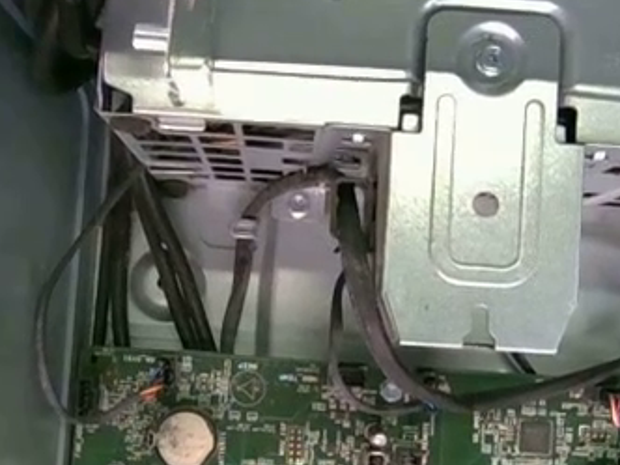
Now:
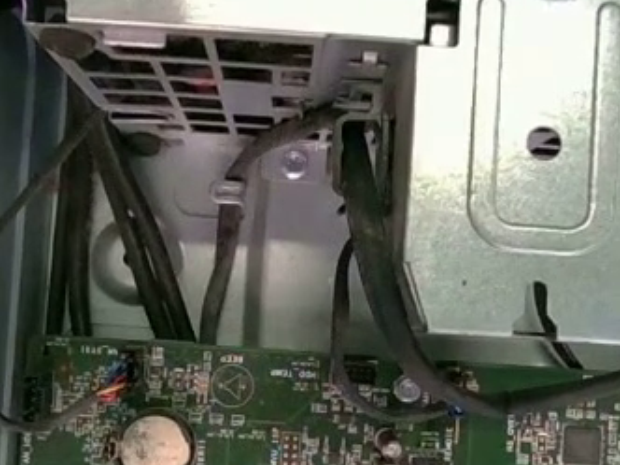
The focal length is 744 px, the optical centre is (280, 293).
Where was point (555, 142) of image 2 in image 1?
[494, 204]
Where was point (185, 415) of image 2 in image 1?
[210, 412]
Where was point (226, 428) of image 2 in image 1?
[243, 423]
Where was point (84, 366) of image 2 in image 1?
[126, 372]
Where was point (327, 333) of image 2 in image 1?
[325, 344]
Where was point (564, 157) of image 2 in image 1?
[501, 215]
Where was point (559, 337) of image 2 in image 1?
[498, 347]
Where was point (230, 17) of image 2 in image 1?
[255, 112]
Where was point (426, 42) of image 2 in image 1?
[399, 128]
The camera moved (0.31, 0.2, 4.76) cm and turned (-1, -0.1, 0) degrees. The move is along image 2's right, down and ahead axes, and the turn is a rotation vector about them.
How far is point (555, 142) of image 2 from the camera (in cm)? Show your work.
In image 1: (494, 204)
Lens distortion: small
With the camera's turn undone = (494, 204) rotated by (1, 0.1, 0) degrees = (496, 191)
Disparity in x = 496 − 555 = -59 px
Pixels from centre = 496 − 280 = 216 px
Depth = (focal length × move right − pixels from centre × move ahead) / disparity = (744 × 0.31 − 216 × 4.76) / (-59) = (230.64 − 1028.16) / (-59) = -797.52 / (-59) = 13.5 cm
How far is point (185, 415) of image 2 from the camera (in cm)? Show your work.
In image 1: (210, 412)
Lens distortion: small
With the camera's turn undone = (210, 412) rotated by (1, 0.1, 0) degrees = (211, 399)
Disparity in x = 211 − 185 = 26 px
Pixels from centre = 211 − 280 = -69 px
Depth = (focal length × move right − pixels from centre × move ahead) / disparity = (744 × 0.31 − (-69) × 4.76) / 26 = (230.64 − (-328.44)) / 26 = 559.08 / 26 = 21.5 cm
